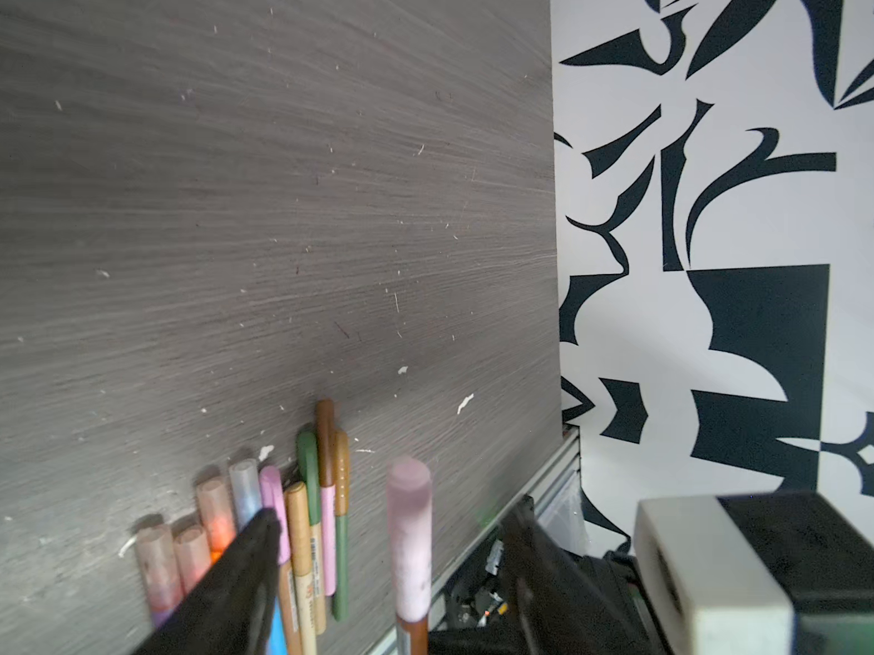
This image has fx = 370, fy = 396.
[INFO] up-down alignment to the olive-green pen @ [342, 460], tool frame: Down 12.2 cm.
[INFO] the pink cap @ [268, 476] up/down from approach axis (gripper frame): Down 10.0 cm.
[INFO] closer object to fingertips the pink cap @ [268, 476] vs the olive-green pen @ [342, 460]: The pink cap.
